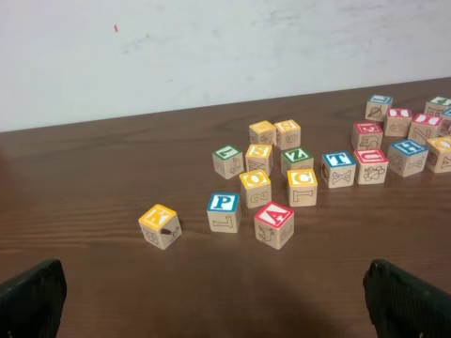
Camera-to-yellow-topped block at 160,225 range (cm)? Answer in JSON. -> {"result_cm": 30.6}
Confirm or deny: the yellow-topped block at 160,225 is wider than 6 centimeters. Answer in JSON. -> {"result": false}
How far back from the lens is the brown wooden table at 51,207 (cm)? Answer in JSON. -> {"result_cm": 41.1}
